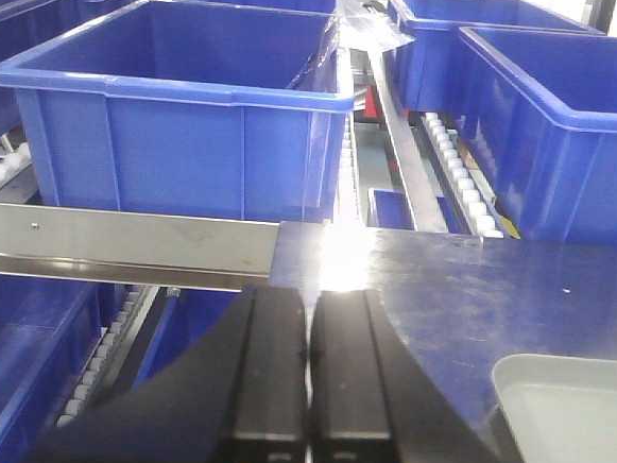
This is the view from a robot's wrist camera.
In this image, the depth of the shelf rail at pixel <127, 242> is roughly 23 in.
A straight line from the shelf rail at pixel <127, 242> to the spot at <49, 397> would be 20 in long.
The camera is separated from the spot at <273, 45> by 38 in.
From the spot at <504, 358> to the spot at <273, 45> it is 30 in.
